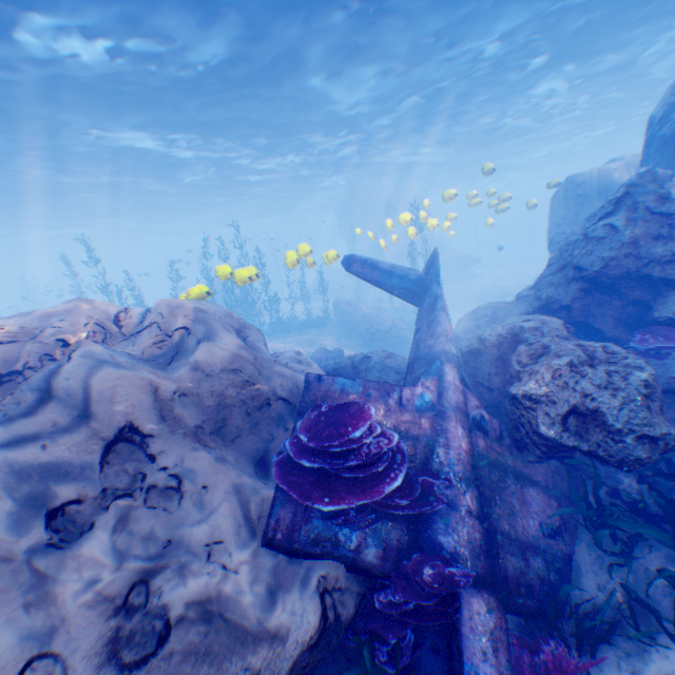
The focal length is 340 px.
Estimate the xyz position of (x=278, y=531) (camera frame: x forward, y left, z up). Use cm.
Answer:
(416, 72, -238)

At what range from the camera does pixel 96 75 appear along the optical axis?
42.5 feet

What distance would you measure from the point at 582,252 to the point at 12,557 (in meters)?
10.2

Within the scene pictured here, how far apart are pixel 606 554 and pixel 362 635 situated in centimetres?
351

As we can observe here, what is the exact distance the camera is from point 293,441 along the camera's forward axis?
15.3 ft

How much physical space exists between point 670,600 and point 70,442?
745 cm

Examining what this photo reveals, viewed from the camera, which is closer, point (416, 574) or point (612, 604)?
point (416, 574)

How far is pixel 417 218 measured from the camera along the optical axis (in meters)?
23.7

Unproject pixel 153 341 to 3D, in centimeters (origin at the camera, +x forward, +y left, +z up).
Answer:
(596, 325, -7)

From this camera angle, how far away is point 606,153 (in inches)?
1753

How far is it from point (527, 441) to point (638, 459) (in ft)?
4.47

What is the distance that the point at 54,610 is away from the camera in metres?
2.84

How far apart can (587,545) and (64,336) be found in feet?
30.2

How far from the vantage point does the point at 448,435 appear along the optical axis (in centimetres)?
537

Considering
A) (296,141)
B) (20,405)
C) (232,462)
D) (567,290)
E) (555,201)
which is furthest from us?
(296,141)

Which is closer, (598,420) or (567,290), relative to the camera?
(598,420)

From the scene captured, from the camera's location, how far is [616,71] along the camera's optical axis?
2006 centimetres

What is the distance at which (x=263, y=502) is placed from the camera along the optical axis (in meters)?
4.65

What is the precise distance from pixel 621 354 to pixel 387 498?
4028 millimetres

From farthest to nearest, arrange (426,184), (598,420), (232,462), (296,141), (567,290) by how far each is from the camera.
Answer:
1. (426,184)
2. (296,141)
3. (567,290)
4. (232,462)
5. (598,420)

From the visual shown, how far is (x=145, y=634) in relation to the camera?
3037 millimetres

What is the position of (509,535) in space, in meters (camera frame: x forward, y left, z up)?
(4.89, -2.50, -2.87)

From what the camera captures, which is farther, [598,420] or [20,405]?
[598,420]
